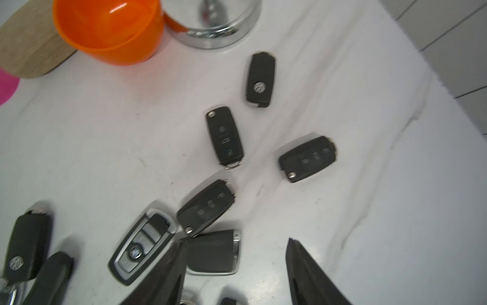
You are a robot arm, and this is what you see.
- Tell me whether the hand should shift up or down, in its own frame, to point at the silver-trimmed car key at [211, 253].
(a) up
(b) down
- (b)
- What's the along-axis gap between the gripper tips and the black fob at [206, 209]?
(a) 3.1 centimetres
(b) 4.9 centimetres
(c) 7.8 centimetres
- (c)
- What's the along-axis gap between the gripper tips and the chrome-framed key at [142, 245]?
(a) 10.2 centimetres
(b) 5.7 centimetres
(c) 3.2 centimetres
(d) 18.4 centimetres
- (b)
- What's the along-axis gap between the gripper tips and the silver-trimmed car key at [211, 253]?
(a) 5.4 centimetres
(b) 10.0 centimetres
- (a)
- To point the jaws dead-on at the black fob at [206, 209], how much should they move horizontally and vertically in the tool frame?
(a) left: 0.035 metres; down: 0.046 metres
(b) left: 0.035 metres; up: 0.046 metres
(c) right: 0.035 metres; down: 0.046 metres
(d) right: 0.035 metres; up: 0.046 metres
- (a)
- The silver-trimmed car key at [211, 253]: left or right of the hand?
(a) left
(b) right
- (a)
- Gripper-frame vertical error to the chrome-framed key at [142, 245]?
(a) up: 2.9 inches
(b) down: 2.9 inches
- (b)
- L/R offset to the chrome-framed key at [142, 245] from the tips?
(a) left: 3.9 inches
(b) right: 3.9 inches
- (a)
